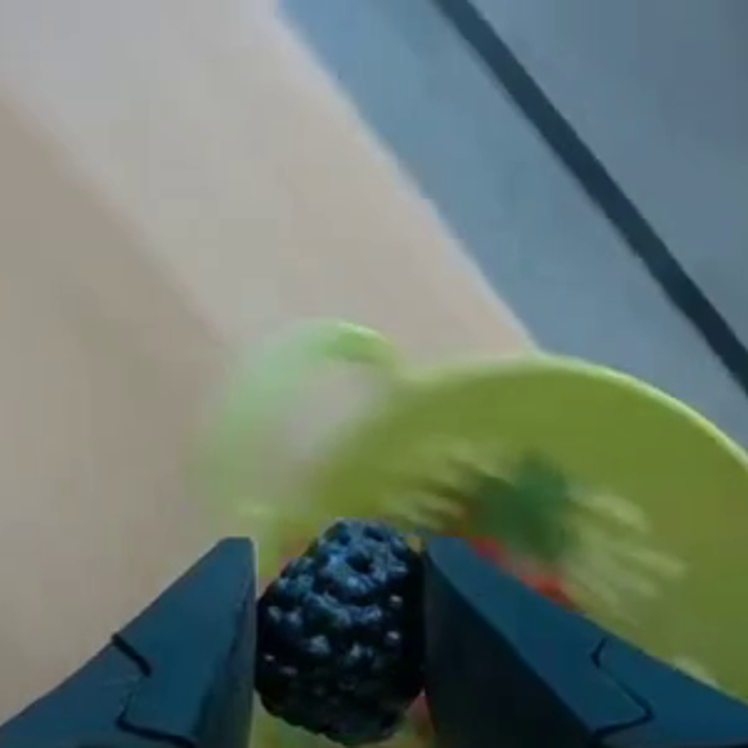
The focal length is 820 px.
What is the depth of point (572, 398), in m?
0.190
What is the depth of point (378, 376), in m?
0.172
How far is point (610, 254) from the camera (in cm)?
158.6
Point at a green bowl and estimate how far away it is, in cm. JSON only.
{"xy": [652, 485], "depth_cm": 20.4}
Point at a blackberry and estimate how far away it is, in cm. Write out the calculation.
Pixel: (346, 629)
Endpoints: (340, 520), (340, 744)
Size in the image = 744 − 520 = 224 px
Actual size ≈ 2.8 cm
Depth = focal length × actual size / size in the image = 820 × 2.8 / 224 = 10.2 cm
